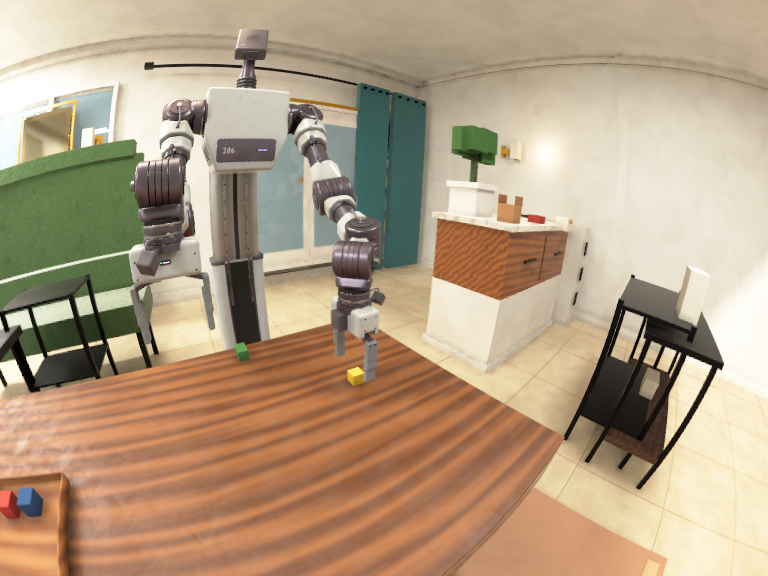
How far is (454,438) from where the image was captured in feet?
1.552

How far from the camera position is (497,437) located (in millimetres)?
469

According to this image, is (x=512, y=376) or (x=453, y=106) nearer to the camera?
(x=512, y=376)

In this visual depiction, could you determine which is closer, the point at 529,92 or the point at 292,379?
the point at 292,379

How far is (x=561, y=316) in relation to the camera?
8.934 feet

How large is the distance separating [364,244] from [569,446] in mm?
1592

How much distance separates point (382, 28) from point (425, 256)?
3.341 meters

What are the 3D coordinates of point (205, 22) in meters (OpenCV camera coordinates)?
(-1.784, -2.654, 1.700)

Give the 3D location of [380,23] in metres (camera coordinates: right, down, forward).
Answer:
(-0.036, -2.743, 2.200)

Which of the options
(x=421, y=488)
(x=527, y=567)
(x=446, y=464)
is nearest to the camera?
(x=421, y=488)

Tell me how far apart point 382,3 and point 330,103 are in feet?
4.641

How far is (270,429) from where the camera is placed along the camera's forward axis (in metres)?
0.466

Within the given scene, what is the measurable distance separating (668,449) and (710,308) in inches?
83.30

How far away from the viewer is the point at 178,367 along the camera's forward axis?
59.3 centimetres

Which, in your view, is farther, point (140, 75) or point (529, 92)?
point (529, 92)

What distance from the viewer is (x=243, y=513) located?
0.296 metres

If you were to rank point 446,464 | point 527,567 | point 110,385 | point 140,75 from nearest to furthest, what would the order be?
point 446,464 < point 110,385 < point 527,567 < point 140,75

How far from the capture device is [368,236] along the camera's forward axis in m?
0.565

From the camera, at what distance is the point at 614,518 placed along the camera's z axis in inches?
29.43

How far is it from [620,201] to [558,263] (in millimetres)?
1036

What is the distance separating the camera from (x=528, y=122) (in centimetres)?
285.2

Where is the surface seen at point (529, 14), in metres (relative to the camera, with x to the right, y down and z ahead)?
(1.317, -2.475, 1.616)

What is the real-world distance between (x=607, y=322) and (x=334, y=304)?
10.590ft
